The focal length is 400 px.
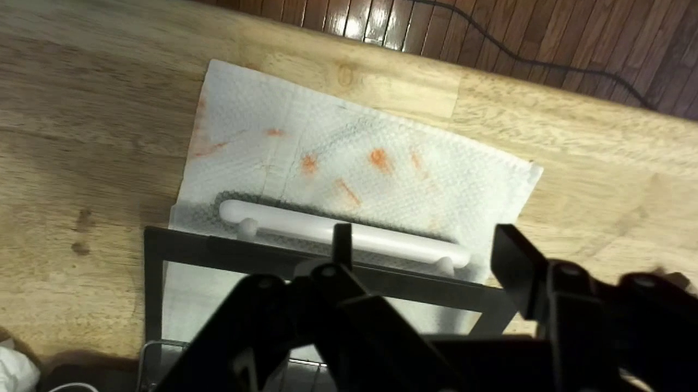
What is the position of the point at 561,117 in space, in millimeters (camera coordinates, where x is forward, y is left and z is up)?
(315, -165, 63)

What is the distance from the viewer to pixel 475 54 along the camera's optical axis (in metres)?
1.159

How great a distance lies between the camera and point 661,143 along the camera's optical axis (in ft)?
1.081

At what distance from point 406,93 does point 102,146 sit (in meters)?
0.229

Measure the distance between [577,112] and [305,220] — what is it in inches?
9.01

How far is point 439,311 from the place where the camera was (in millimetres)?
367

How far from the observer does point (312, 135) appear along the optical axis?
0.988 feet

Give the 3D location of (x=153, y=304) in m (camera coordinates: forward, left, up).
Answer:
(0.296, 0.147, -0.079)

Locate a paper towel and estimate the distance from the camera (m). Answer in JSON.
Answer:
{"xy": [327, 146], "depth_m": 0.305}

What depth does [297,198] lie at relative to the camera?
31.8cm

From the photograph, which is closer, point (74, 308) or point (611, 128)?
point (611, 128)

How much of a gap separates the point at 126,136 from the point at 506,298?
12.19 inches

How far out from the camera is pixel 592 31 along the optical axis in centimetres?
115.4

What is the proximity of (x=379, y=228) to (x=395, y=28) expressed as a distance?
956 mm

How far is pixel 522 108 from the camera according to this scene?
1.015ft

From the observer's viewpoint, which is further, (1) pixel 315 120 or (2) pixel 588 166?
(2) pixel 588 166

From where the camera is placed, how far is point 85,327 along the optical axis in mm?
356

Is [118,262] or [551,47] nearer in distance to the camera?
[118,262]
